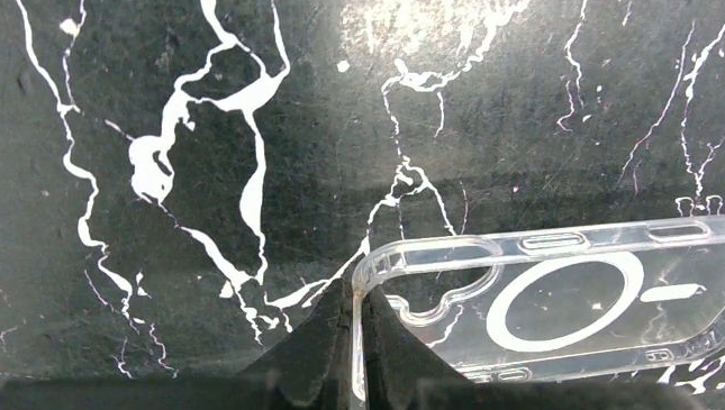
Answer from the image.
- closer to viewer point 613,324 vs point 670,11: Point 670,11
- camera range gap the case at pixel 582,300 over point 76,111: 8 centimeters
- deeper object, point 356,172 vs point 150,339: Point 150,339
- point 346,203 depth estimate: 15 centimeters
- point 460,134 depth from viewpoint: 14 centimeters
